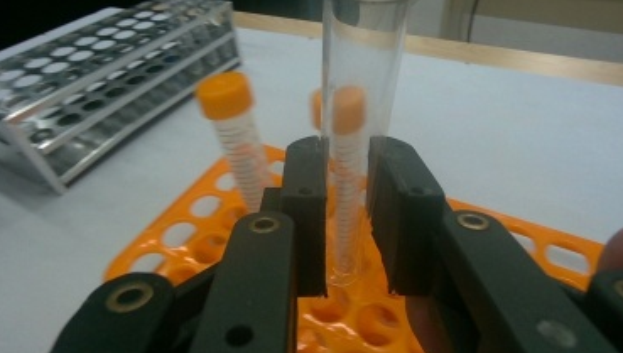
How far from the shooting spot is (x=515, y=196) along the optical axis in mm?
258

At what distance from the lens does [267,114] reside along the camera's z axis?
36.1 cm

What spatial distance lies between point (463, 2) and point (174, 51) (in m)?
1.400

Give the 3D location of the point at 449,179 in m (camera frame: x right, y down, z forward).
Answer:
(0.105, 0.002, 0.275)

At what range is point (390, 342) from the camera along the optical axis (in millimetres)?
146

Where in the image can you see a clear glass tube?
[360,97]

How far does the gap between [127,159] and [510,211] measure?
309mm

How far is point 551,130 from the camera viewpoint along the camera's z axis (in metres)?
0.309

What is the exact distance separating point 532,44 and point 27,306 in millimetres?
2120

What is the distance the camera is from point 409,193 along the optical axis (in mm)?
75

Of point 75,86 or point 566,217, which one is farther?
point 75,86

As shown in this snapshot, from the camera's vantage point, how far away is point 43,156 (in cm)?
27.8

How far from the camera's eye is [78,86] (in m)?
0.283

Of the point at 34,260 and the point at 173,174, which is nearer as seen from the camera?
the point at 34,260

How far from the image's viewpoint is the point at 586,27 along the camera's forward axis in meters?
1.281

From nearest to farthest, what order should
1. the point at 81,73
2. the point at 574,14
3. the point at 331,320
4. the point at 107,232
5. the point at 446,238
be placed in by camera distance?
1. the point at 446,238
2. the point at 331,320
3. the point at 107,232
4. the point at 81,73
5. the point at 574,14

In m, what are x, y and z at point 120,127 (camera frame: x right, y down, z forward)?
(-0.169, -0.043, 0.327)

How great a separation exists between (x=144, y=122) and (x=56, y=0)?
1.974 feet

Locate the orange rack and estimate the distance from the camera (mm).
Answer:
(208, 223), 198 mm
